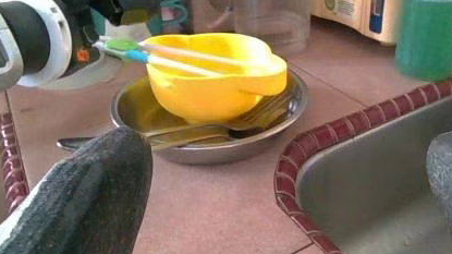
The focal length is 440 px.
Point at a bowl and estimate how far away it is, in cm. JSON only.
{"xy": [198, 98], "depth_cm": 33.5}
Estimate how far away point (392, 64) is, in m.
0.468
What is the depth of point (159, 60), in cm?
35.2
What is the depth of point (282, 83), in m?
0.337
